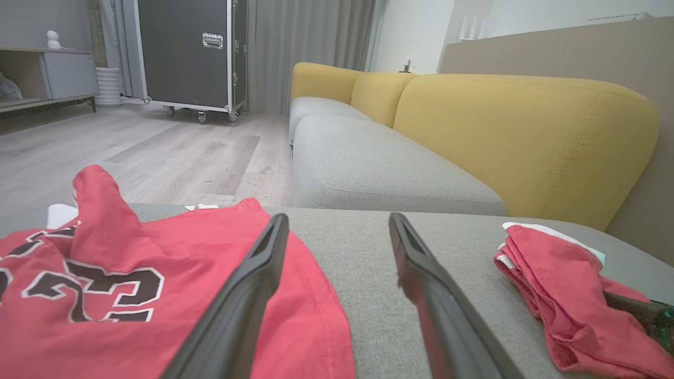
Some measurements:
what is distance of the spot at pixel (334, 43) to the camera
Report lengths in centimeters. 314.8
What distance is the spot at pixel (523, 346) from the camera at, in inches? 8.4
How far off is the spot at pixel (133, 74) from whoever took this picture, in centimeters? 274.2
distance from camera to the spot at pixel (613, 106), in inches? 22.6
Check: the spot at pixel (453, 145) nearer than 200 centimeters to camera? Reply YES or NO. YES
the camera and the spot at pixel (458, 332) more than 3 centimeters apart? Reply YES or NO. YES
